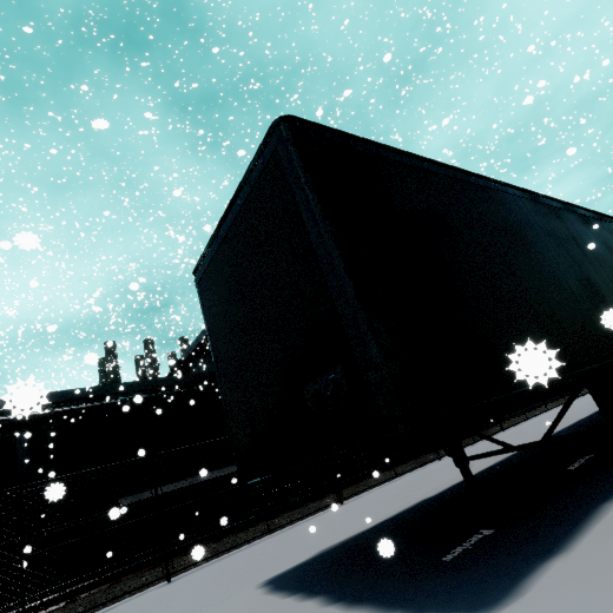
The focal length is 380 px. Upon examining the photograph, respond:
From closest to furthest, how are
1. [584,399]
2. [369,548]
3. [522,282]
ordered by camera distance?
[369,548]
[522,282]
[584,399]

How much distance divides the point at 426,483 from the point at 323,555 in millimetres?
5761

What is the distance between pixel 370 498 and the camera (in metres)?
9.21

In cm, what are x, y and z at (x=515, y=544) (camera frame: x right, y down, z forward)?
(150, 170, 274)

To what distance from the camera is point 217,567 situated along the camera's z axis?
6769 millimetres

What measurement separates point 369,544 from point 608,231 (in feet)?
24.1

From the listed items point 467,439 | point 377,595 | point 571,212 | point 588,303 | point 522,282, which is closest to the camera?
point 377,595

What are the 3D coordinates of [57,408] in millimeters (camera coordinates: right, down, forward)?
(-17016, 6909, 25260)

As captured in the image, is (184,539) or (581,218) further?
(184,539)

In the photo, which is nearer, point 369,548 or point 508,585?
point 508,585

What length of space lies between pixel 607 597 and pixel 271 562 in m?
6.31

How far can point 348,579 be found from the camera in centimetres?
315

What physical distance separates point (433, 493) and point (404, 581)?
3397mm

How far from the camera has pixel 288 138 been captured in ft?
10.6

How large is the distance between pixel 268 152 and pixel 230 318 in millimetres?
1792

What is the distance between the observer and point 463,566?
2.64 m

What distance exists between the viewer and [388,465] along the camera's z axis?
470 inches

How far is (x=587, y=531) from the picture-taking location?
257 centimetres

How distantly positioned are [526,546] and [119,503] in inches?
457

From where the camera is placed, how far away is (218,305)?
14.6 ft

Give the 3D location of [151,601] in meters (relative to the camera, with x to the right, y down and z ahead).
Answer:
(-2.28, 4.32, 5.45)

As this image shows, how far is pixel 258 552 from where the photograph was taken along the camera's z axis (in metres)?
7.18

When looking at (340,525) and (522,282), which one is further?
(340,525)
